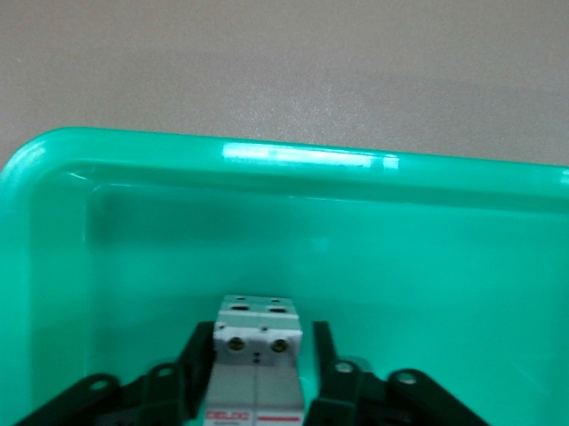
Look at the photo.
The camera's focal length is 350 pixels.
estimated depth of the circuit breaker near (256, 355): 14 cm
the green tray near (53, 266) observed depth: 16 cm
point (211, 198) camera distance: 17 cm
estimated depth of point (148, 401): 10 cm
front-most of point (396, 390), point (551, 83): point (396, 390)
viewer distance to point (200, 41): 16 cm
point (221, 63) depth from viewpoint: 16 cm
